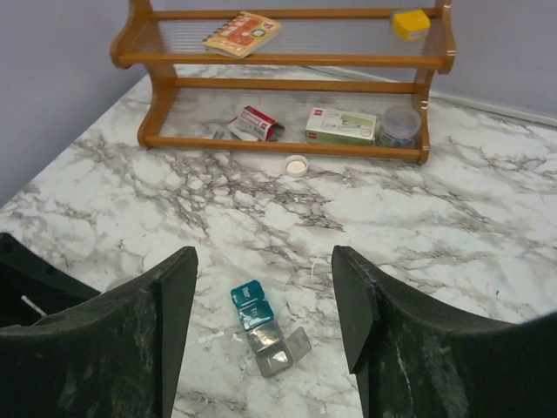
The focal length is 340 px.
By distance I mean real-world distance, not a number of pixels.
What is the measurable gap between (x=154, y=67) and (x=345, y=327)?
628 millimetres

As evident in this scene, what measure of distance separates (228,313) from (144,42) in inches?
17.60

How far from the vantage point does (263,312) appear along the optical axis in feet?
1.382

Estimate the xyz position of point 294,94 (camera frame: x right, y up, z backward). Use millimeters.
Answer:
(29, 228, -674)

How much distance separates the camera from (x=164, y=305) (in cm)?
10.5

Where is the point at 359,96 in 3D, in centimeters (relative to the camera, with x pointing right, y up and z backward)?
(15.1, 21.8, -65.2)

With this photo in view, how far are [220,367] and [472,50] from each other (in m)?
0.631

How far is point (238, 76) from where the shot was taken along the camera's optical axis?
28.81 inches

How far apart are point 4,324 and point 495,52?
723 millimetres

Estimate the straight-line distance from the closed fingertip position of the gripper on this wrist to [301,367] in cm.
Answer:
30.7

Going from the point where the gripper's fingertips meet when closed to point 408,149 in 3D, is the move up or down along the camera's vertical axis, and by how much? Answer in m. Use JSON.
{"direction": "up", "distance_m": 0.114}

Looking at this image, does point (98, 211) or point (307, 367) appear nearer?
point (307, 367)

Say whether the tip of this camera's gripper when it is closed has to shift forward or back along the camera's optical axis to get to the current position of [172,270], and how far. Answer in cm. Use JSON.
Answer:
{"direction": "back", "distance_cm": 3.6}

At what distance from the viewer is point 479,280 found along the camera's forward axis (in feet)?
1.450

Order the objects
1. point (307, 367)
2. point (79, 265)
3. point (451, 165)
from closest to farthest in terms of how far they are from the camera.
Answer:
point (307, 367), point (79, 265), point (451, 165)

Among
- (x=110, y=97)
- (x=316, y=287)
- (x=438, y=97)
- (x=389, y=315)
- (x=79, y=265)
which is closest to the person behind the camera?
(x=389, y=315)

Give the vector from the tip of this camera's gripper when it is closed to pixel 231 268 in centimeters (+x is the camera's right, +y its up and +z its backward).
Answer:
(-6.2, -6.3, -33.4)

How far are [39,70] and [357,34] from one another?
21.73 inches

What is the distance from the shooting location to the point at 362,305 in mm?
101

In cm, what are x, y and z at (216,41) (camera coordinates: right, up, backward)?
(-9.4, 24.9, -50.2)

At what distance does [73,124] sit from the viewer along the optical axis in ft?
2.271

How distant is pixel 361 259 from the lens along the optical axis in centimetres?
12.3

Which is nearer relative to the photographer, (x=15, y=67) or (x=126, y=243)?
(x=126, y=243)

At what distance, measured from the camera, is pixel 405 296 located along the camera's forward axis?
0.290 ft

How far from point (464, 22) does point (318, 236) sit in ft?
1.382

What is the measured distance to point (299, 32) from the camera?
524 mm

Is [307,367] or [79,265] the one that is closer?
[307,367]
